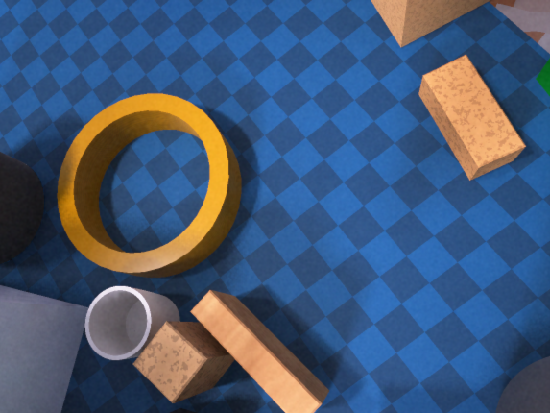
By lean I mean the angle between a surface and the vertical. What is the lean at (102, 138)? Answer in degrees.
0
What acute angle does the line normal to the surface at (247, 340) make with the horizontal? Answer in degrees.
90
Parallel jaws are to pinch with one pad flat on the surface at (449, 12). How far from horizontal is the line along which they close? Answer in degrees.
0
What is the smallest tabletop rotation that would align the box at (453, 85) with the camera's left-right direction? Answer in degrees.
67
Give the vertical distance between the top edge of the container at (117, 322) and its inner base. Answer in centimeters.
3
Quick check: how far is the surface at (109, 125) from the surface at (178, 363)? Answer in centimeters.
14
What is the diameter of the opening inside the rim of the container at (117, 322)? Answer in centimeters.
3
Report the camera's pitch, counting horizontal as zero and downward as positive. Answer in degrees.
72
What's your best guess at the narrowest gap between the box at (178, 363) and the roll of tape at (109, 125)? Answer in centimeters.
3
